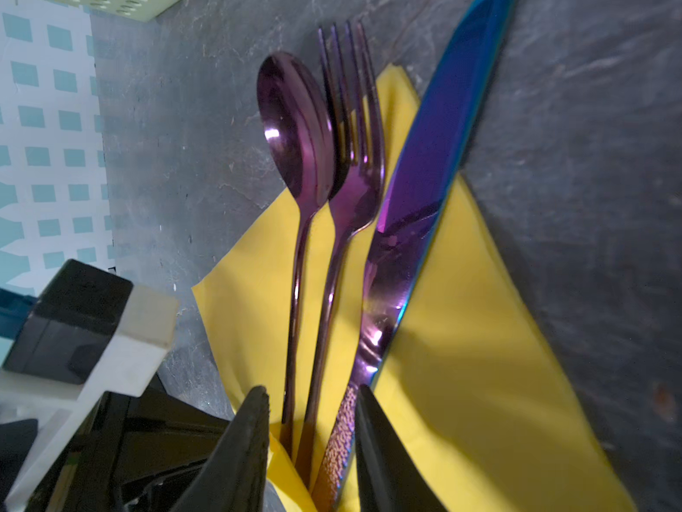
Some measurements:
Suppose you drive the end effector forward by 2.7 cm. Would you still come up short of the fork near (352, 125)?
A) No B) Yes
B)
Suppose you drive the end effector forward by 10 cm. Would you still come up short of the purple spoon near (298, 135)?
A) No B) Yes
A)
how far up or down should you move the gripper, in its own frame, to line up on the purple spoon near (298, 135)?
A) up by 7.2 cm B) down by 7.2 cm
A)
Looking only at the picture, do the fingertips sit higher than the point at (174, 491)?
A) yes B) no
A)
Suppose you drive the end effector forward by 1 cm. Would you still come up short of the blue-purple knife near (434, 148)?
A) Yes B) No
A)
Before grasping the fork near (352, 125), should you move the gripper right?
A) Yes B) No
A)
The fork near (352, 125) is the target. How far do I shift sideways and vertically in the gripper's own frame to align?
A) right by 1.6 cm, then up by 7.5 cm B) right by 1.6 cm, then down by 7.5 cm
A)
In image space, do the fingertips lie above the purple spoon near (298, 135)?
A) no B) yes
A)
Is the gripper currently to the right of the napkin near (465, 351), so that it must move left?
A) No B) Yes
A)
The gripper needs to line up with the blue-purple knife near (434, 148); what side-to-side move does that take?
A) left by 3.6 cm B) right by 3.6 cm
B)
